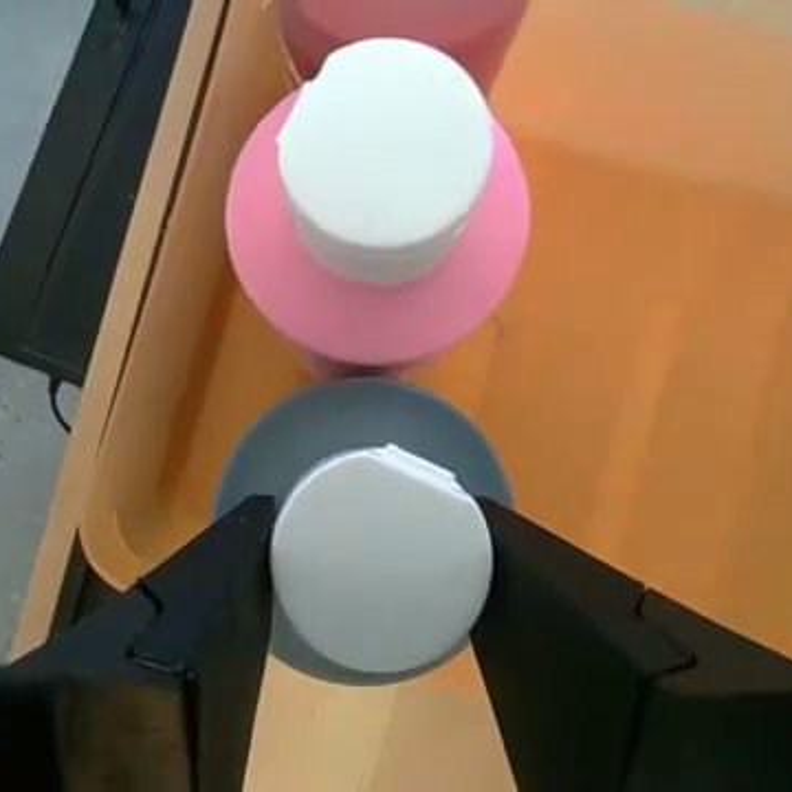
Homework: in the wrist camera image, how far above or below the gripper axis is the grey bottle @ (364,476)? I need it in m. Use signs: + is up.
0.017
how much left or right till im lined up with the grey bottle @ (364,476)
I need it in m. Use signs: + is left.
0.002
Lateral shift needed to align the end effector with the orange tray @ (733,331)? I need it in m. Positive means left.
-0.136
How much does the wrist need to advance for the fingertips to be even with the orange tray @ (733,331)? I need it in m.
0.137
